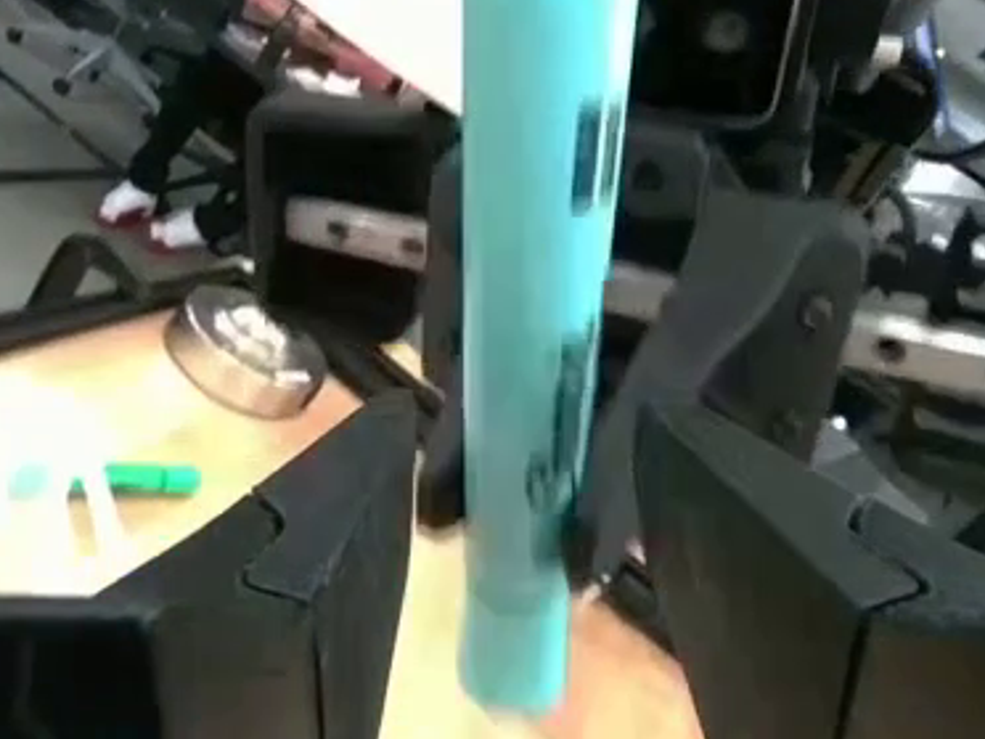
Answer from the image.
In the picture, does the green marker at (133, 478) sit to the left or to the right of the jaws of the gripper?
left
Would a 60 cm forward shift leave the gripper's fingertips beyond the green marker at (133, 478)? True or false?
true
